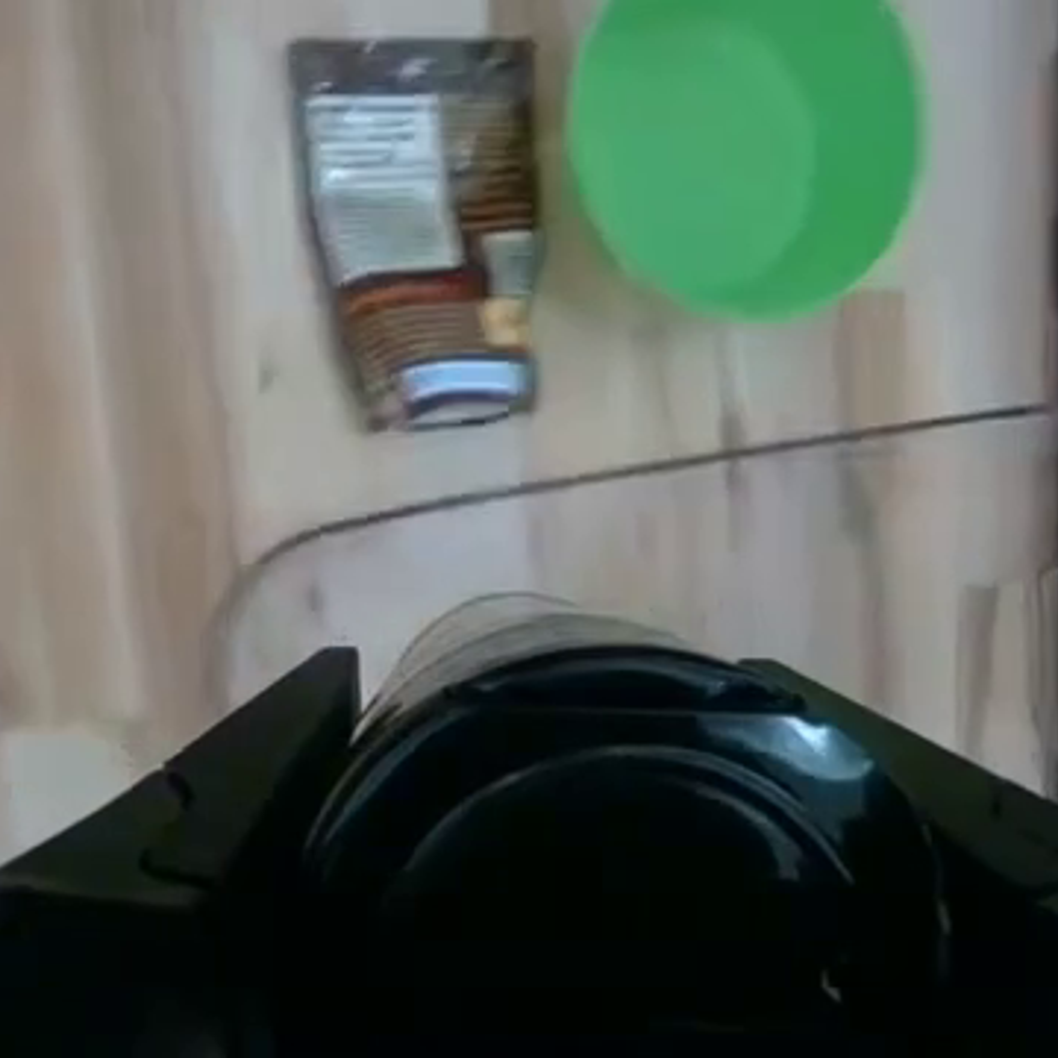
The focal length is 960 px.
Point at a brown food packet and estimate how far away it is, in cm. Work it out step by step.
Position in the image: (412, 107)
Endpoints: (313, 237), (536, 226)
Size in pixels = sqrt((536 - 313)^2 + (237 - 226)^2) = 223 px
Real size ≈ 7.2 cm
Distance from the camera = focal length * real size / size in pixels = 960 * 7.2 / 223 = 31.0 cm
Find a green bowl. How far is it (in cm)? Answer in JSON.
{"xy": [745, 98], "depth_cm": 33.0}
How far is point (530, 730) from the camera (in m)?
0.068
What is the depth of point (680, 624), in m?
0.350
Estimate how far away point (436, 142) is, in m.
0.309
